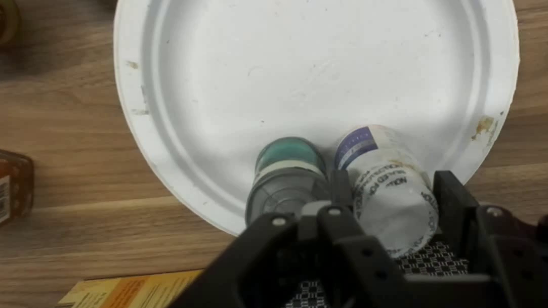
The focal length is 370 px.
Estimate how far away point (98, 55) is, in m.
0.224
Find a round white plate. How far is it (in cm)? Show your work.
Location: (275, 48)
Edges: (120, 96), (512, 96)
Span in the image = 512 - 120 = 392 px
Actual span ≈ 22.2 cm
Depth = focal length * actual span / span in the image = 370 * 22.2 / 392 = 21.0 cm
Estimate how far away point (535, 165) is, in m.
0.242
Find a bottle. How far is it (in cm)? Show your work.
Location: (16, 165)
Edges: (16, 154), (16, 217)
Span in the image = 217 - 154 = 63 px
Actual span ≈ 4.1 cm
Depth = focal length * actual span / span in the image = 370 * 4.1 / 63 = 24.1 cm
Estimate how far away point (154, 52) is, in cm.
21.1
